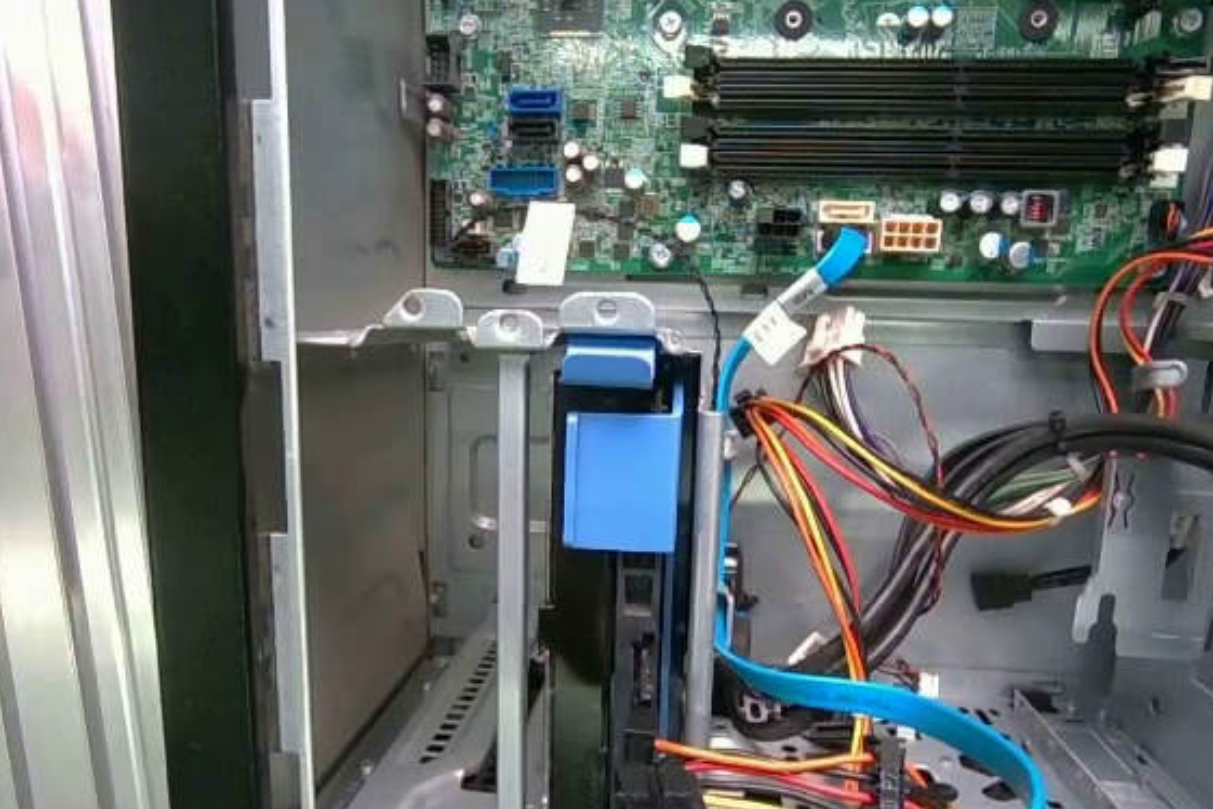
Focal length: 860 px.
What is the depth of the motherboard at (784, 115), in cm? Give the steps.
Actual span ≈ 23.5 cm
Opposite edges: (422, 115), (1188, 115)
Span in the image = 1188 - 422 = 766 px
Distance from the camera = focal length * actual span / span in the image = 860 * 23.5 / 766 = 26.4 cm
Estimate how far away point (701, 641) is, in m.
0.175
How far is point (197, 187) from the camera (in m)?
0.142
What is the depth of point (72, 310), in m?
0.337
